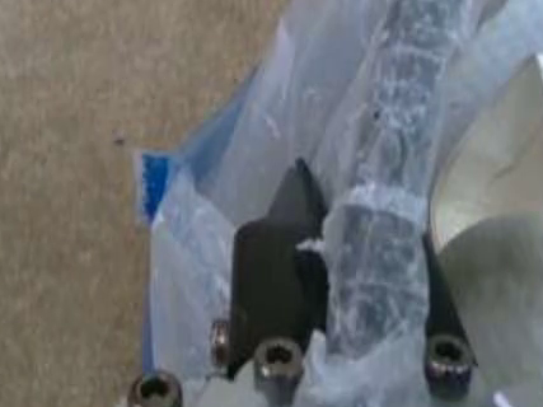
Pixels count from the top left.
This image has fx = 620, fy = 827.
From this vantage point, how far off is the spot at (90, 60)? (in m) Number only.
Answer:
0.425
What's the depth to the spot at (121, 41)? (in m) Number only.
Answer:
0.436
Which has the larger depth value, the spot at (141, 15) or the spot at (17, 214)?
Answer:
spot at (141, 15)
Okay, the spot at (74, 73) versus the spot at (48, 305): which one's closer to the camera?
Answer:
spot at (48, 305)
What's the as-the-crow-flies distance from the spot at (141, 15) to the spot at (48, 305)? (in m) Number only.
Answer:
0.172
